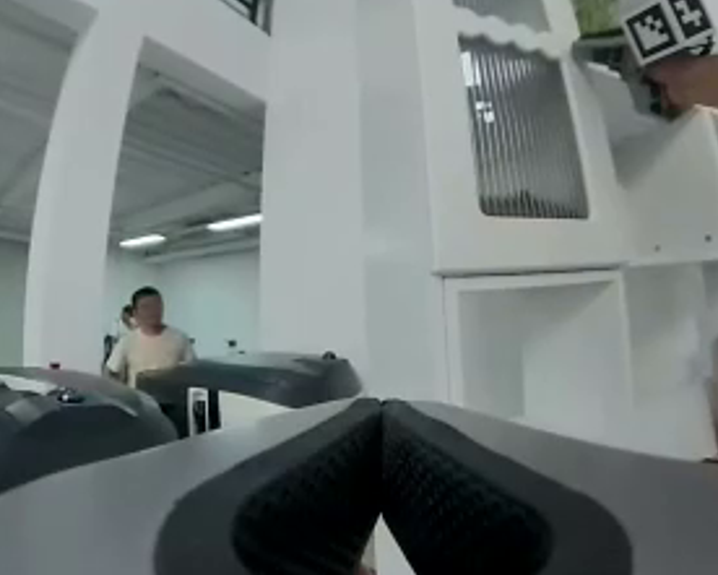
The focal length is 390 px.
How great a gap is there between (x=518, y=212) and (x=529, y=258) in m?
0.06

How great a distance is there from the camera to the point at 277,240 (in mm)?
1835

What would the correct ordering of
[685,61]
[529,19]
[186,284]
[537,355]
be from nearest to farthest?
[685,61]
[529,19]
[537,355]
[186,284]

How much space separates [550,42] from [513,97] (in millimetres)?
131

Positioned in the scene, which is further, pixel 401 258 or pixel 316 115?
pixel 316 115

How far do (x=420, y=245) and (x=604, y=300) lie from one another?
295 mm

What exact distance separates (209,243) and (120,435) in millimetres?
4845

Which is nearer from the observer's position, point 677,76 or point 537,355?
point 677,76

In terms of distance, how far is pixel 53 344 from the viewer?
112.6cm

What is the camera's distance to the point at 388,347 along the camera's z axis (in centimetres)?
52.7

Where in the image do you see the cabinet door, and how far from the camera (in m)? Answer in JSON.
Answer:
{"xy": [513, 107], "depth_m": 0.427}

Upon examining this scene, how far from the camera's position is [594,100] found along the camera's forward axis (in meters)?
0.46

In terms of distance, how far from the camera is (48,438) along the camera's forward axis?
0.51m

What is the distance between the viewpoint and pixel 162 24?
4.563ft

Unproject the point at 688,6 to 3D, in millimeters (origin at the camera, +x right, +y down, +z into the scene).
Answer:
(357, -284, 272)

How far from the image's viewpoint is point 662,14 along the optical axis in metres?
0.29

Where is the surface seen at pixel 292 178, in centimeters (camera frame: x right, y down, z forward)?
(-31.9, -51.2, 180.1)

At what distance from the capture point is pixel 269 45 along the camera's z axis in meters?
1.97
